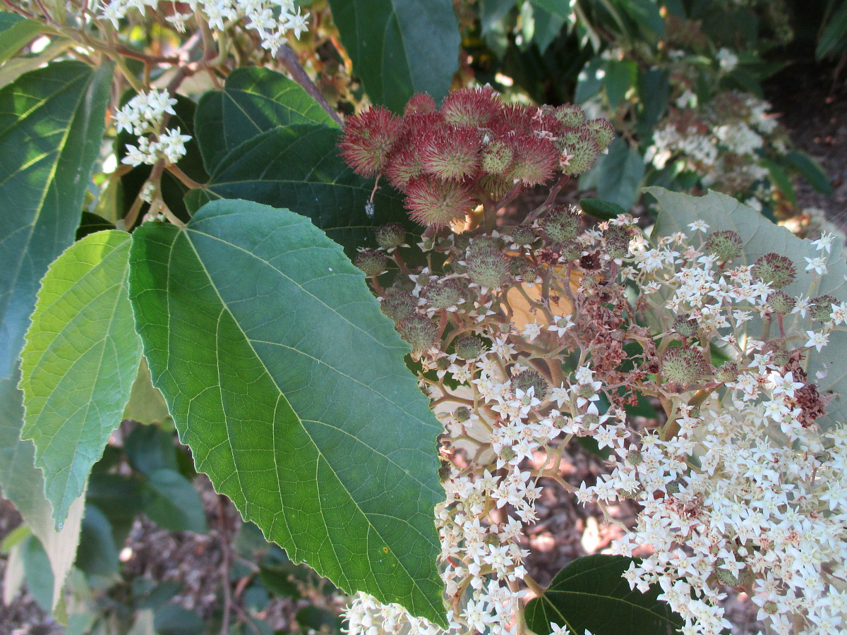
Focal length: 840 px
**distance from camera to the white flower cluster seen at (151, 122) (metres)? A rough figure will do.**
0.27 metres

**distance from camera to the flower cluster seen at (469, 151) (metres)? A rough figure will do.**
0.23 metres

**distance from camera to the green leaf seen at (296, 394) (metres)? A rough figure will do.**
0.22 metres

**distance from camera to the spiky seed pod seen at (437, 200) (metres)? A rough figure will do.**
0.24 metres

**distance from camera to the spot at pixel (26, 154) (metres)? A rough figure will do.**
0.28 metres

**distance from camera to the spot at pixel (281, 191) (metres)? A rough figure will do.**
0.28 metres

